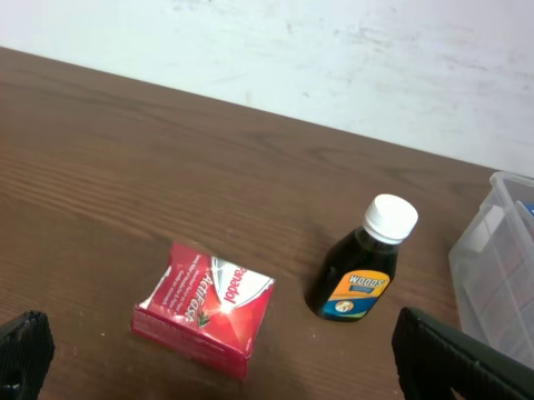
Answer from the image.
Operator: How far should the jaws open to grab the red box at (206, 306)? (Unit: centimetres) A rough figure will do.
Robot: ~7 centimetres
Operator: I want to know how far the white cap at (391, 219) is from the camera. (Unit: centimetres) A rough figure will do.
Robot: ~23 centimetres
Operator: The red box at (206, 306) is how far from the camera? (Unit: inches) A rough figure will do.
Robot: ~10 inches
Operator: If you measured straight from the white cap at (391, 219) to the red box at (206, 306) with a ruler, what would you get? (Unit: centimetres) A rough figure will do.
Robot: ~13 centimetres
